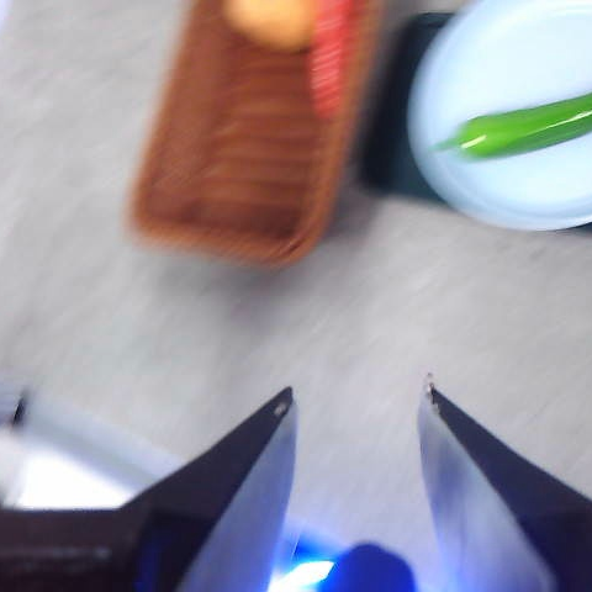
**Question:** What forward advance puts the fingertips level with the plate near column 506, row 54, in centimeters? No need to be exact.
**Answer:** 36 centimeters.

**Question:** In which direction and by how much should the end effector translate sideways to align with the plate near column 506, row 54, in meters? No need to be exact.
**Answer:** 0.11 meters to the right.

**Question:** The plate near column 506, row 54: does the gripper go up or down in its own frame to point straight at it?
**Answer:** Up.

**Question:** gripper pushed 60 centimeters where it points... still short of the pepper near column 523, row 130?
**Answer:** No.

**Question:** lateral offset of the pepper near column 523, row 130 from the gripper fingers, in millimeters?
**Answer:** 114 millimeters to the right.

